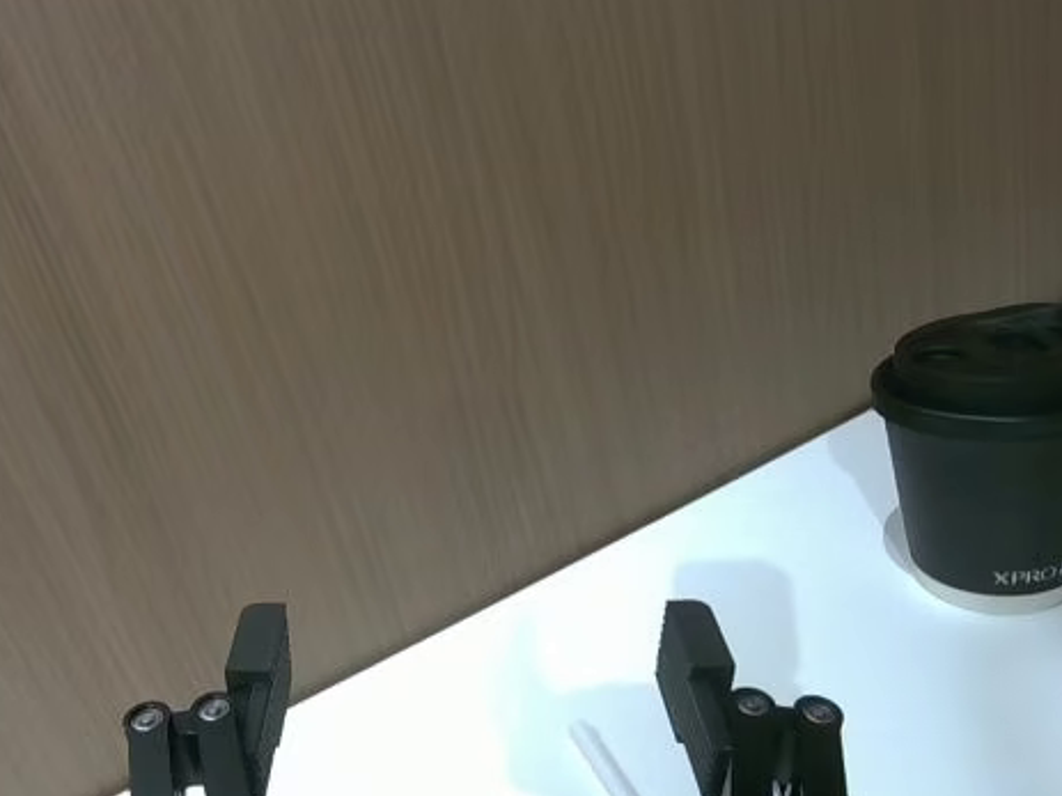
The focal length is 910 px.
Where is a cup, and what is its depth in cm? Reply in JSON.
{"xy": [1003, 402], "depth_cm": 31.7}
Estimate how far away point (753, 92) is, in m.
0.446
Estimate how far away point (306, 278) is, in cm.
37.7
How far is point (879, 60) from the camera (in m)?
0.476
